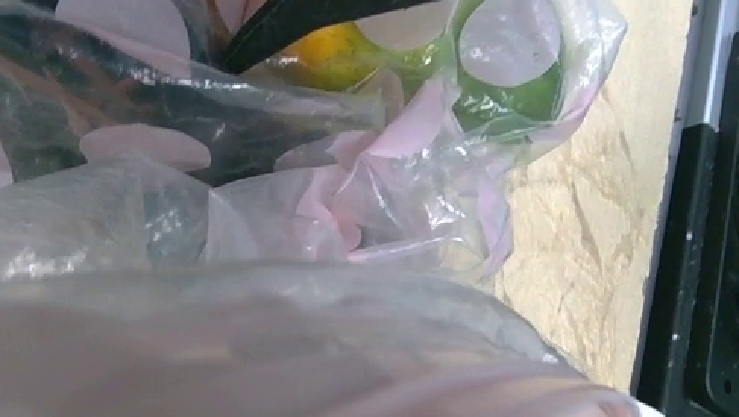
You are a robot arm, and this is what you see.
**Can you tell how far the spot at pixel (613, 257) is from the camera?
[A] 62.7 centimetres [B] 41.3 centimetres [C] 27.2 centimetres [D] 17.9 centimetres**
[C] 27.2 centimetres

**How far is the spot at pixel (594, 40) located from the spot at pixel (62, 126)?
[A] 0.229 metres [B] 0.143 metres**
[B] 0.143 metres

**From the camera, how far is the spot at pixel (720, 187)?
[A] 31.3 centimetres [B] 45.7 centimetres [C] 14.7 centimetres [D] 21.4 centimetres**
[A] 31.3 centimetres

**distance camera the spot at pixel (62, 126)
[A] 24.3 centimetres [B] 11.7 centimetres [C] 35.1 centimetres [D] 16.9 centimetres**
[B] 11.7 centimetres

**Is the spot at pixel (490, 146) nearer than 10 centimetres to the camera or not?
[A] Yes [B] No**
[B] No

